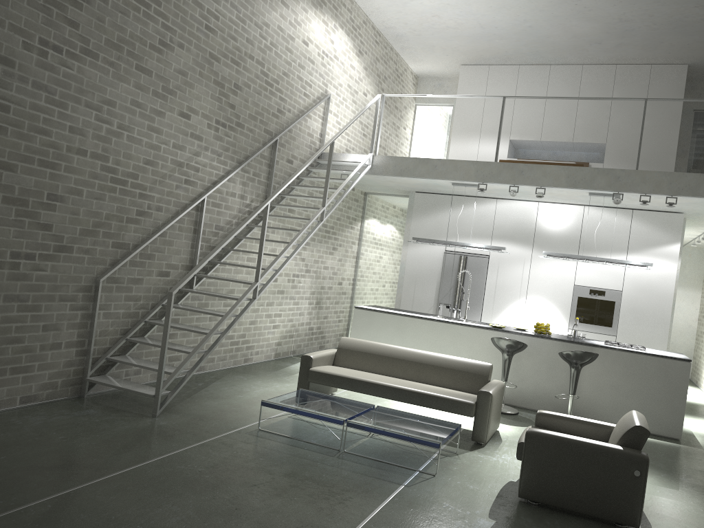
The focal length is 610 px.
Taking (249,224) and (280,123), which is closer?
(249,224)

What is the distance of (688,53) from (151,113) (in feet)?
30.5

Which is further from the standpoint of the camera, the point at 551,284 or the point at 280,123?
the point at 551,284

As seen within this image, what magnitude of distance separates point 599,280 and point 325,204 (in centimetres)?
455

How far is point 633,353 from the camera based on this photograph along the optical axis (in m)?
7.54

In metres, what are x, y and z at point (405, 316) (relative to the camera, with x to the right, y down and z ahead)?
(0.77, 0.75, 8.68)

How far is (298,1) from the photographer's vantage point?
8.58 metres

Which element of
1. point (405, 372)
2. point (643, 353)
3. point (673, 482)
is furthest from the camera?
point (643, 353)

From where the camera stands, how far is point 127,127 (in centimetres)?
592

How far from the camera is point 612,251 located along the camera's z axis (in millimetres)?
9437

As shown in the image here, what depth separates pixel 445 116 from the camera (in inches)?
537

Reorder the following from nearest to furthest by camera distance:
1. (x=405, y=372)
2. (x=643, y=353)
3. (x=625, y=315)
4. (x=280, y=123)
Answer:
(x=405, y=372) → (x=643, y=353) → (x=280, y=123) → (x=625, y=315)

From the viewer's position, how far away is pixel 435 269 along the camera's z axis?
34.4ft

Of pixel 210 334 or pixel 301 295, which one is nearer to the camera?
pixel 210 334

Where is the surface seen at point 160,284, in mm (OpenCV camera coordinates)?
(-2086, 228, 6641)

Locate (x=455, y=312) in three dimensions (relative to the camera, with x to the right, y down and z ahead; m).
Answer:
(1.74, 0.82, 10.26)

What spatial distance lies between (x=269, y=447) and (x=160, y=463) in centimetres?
96

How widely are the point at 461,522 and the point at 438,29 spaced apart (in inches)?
365

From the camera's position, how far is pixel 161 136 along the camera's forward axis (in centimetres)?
638

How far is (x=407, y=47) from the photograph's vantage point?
12086mm

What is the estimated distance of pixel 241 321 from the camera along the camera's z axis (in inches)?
325

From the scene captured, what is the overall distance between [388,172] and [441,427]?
488cm

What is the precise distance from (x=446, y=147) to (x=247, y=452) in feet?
33.3
